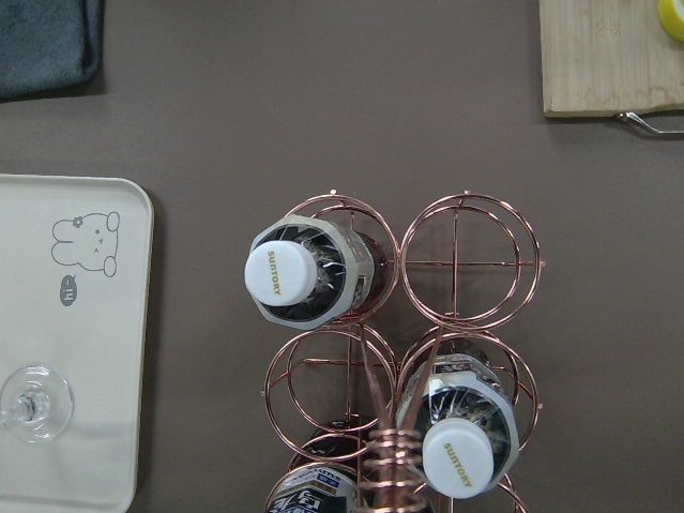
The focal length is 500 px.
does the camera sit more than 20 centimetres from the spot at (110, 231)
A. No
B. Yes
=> B
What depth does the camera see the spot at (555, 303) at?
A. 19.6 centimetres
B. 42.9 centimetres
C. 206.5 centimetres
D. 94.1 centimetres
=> B
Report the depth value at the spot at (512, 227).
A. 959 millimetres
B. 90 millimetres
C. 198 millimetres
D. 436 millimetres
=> D
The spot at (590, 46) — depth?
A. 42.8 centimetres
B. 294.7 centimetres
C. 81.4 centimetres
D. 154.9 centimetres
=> A
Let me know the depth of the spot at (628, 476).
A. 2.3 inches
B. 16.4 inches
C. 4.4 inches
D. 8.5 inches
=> B
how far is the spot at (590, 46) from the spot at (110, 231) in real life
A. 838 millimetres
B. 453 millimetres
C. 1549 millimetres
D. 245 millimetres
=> B
